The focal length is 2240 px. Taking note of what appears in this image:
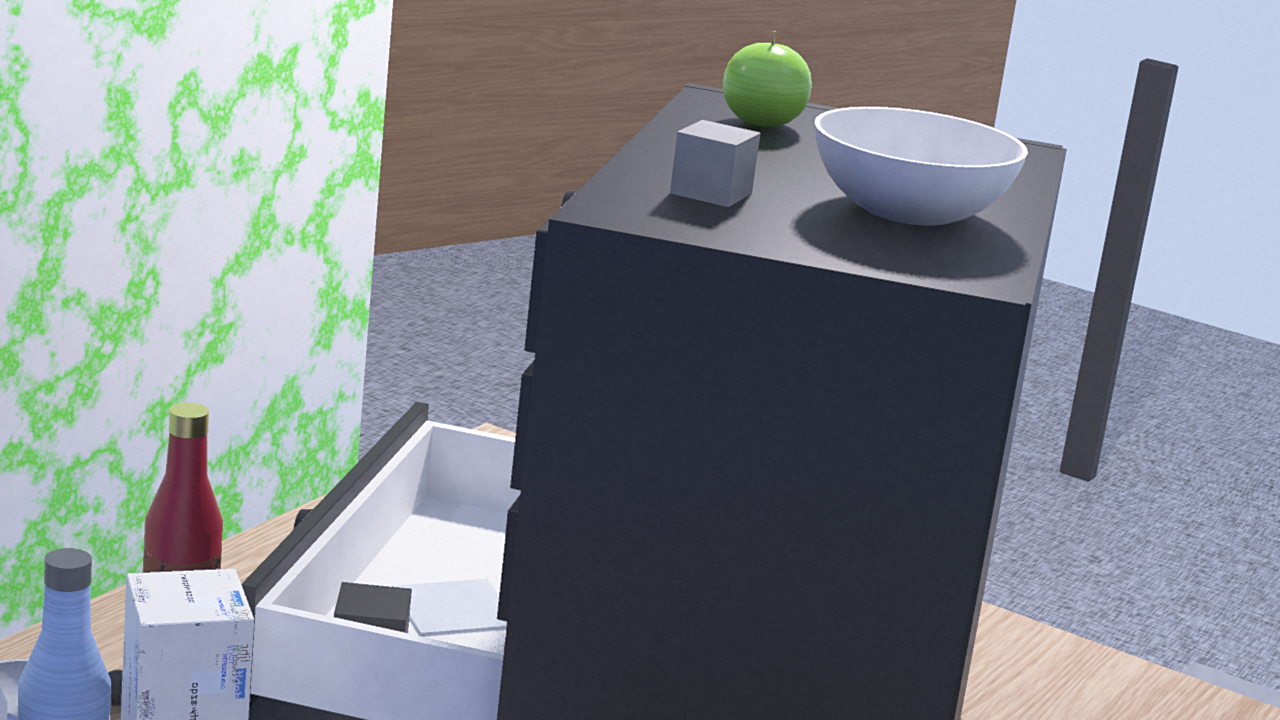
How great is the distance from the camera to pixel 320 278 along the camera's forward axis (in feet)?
7.659

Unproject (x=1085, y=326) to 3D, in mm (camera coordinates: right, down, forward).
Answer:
(1143, -86, 5751)

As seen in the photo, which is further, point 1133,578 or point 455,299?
point 455,299

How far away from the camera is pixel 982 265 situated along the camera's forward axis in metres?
1.397

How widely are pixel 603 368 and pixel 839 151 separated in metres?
0.208

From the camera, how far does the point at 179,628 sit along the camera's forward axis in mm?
1423

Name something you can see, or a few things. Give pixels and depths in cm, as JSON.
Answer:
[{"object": "bottle", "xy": [65, 648], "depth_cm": 146.5}, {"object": "tile", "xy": [454, 607], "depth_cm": 171.2}]

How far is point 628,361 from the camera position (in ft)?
4.597

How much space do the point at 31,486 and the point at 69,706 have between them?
62.3 centimetres

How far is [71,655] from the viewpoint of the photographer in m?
1.466

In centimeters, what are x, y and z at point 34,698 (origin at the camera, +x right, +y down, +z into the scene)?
(-39.6, 22.2, 146.7)

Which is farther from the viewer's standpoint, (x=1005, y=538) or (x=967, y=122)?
(x=1005, y=538)

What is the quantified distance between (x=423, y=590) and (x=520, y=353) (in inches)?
132.89

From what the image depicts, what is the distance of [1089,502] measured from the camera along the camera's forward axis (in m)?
4.663

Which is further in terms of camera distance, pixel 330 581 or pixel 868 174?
pixel 330 581

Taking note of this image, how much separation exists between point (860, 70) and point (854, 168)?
5151 mm

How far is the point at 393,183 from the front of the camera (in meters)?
5.597

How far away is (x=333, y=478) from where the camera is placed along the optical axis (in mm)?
2456
